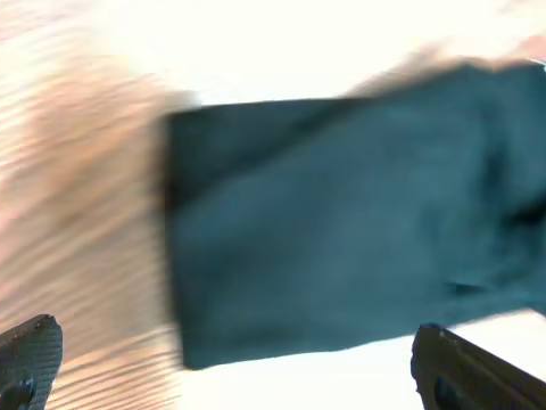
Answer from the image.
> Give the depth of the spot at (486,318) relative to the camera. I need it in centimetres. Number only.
28.3
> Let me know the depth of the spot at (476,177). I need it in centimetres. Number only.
24.1
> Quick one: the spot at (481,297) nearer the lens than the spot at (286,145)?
no
